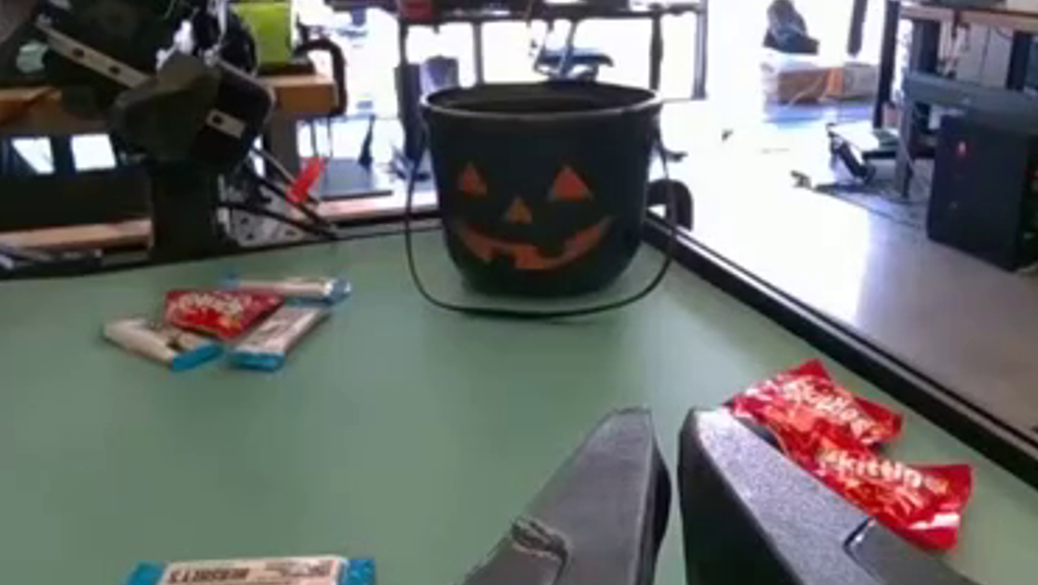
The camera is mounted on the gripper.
Suppose the left side of the image were blacked out. Would the shiny red packet at pixel <211, 312> be hidden?
a. yes
b. no

a

Suppose the image were accidentally flipped left-to-right. On which side of centre would the shiny red packet at pixel <211, 312> then be, right or left?
a. left
b. right

b

